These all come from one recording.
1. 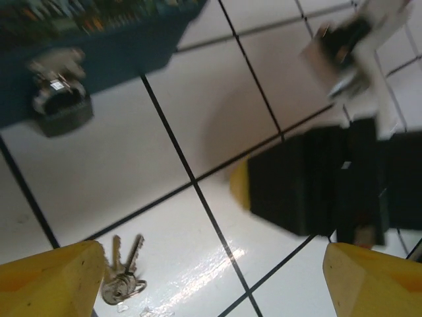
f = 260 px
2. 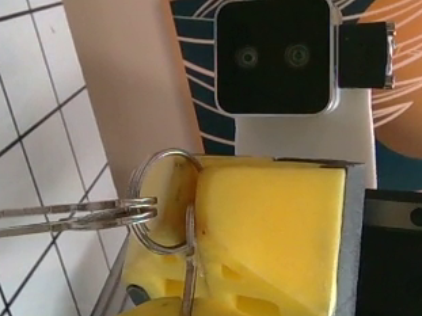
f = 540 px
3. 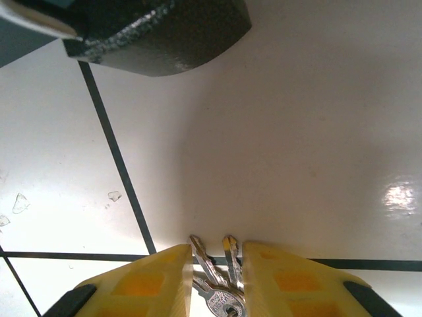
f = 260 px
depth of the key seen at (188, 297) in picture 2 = 9.2 cm
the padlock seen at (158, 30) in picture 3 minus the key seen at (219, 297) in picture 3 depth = -5.8 cm
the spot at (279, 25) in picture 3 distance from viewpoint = 6.3 cm
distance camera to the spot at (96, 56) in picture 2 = 66.6 cm
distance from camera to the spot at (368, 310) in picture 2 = 16.2 cm
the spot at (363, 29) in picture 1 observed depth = 13.9 cm
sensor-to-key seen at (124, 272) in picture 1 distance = 17.1 cm
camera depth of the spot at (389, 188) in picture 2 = 73.3 cm
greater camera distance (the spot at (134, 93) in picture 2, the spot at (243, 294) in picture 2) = the spot at (134, 93) in picture 2
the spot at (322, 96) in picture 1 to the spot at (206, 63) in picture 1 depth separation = 5.5 cm
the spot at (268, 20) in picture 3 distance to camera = 6.3 cm
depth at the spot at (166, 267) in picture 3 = 7.3 cm
